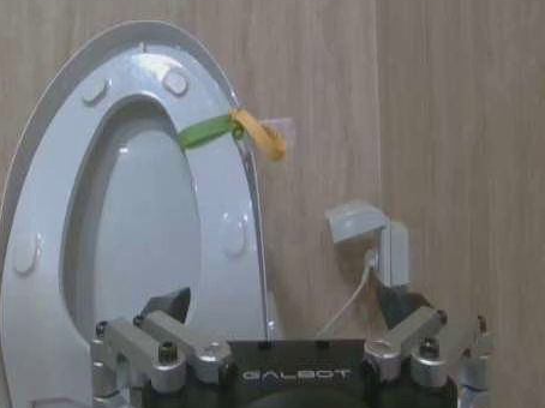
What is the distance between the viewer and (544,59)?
15.35 inches

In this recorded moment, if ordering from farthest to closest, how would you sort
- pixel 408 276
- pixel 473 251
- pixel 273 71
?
1. pixel 273 71
2. pixel 408 276
3. pixel 473 251

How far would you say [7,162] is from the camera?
874mm

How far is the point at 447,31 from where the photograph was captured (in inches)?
22.97

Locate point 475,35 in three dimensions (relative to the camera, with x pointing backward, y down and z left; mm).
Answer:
(-506, -169, -271)

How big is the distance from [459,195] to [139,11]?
729 millimetres

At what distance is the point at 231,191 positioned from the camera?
573 mm

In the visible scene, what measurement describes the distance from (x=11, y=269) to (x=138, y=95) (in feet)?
0.87

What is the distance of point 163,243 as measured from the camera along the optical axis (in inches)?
24.66

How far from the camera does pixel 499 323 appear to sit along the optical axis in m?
0.49

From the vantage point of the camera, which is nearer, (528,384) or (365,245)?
(528,384)

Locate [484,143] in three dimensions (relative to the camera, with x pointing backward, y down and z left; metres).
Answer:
(-0.501, -0.060, -0.276)

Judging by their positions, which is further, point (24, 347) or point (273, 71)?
point (273, 71)

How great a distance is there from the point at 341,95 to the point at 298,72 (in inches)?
4.31

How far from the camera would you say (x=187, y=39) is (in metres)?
0.64

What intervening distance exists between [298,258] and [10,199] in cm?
57.1

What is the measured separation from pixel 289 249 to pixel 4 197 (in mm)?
561

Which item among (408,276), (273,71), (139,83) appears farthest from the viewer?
(273,71)

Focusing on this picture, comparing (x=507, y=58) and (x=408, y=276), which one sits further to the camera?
(x=408, y=276)

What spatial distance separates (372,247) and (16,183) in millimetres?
700

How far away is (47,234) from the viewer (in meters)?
0.56

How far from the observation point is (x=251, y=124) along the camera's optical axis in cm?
56.5

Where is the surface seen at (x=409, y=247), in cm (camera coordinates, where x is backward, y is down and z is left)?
(-76.6, 6.4, -27.1)
